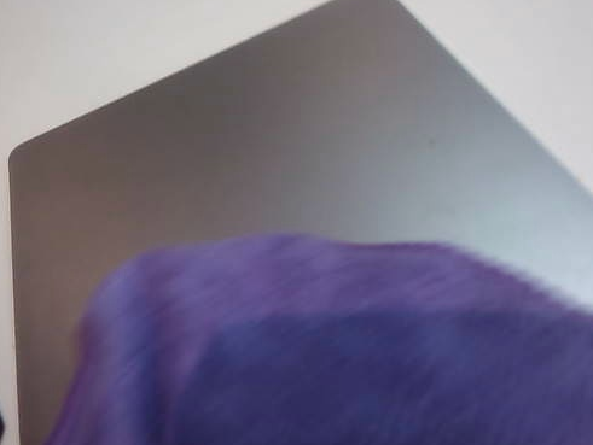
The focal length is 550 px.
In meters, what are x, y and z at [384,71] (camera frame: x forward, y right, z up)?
(0.260, 0.042, 0.072)

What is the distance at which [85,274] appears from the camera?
0.238 m

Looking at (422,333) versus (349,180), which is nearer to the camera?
(422,333)

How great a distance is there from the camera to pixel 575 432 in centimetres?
15.3

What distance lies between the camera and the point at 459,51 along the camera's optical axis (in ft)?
0.927

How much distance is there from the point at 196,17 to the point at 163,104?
0.104 m

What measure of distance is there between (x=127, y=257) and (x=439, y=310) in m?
0.134

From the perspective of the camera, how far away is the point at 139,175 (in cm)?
26.3

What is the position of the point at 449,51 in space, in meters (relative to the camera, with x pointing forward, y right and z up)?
(0.257, 0.071, 0.080)

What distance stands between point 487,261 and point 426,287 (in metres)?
0.027

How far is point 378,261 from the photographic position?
0.201 m

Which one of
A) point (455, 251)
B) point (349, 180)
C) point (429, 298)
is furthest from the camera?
point (349, 180)

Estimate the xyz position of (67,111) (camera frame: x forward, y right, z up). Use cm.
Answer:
(33.9, -14.5, 7.0)

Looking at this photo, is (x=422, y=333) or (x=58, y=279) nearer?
(x=422, y=333)

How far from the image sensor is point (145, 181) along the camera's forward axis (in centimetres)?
25.9

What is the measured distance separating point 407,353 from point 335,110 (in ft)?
0.421

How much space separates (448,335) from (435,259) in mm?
37

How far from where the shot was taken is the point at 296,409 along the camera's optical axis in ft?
0.515

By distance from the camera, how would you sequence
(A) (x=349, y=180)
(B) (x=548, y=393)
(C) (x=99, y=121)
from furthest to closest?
(C) (x=99, y=121) → (A) (x=349, y=180) → (B) (x=548, y=393)

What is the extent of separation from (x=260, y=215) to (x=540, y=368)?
4.66 inches

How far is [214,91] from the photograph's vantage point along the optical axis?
28.3 centimetres

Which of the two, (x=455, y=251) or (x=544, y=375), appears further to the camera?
(x=455, y=251)

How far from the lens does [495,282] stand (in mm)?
186
